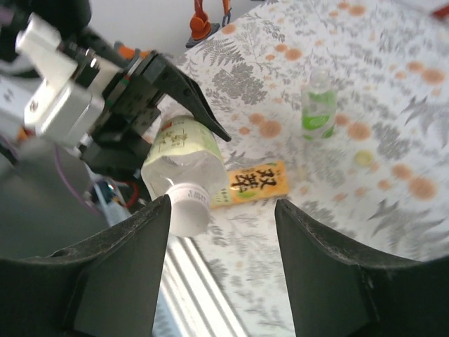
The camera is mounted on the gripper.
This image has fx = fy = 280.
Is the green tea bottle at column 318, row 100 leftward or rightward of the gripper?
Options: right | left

right

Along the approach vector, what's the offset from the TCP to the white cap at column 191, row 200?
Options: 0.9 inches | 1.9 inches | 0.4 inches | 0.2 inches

0.9 inches

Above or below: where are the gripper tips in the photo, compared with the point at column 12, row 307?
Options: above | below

above

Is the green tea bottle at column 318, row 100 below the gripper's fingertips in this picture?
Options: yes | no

no

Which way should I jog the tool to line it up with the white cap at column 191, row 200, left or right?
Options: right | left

left

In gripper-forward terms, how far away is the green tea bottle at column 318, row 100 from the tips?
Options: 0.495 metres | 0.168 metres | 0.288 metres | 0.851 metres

0.288 metres

